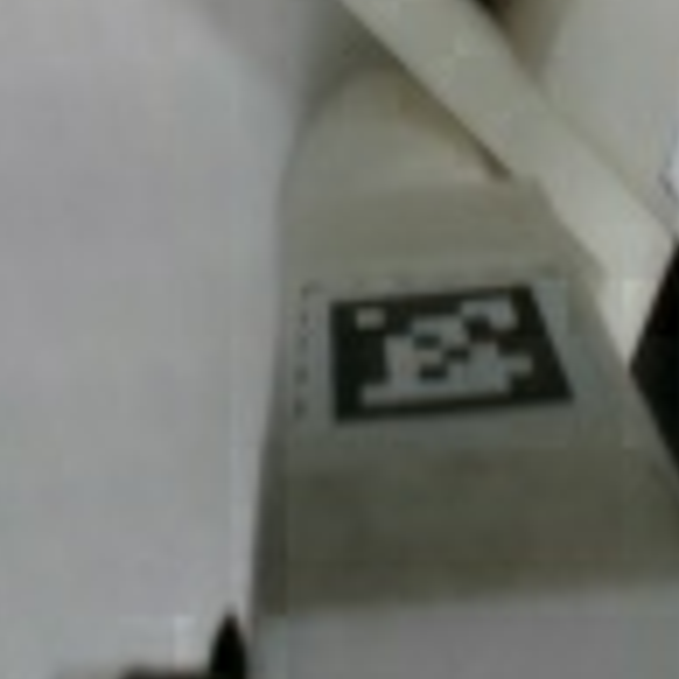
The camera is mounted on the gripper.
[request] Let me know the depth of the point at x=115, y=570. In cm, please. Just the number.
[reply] 17.2
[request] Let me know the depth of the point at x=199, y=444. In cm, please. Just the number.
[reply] 16.9
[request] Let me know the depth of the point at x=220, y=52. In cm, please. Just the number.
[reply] 15.6
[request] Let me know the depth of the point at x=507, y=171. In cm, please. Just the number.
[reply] 13.7
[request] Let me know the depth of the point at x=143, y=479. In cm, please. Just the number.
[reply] 16.9
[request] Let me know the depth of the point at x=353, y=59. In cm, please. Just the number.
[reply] 15.8
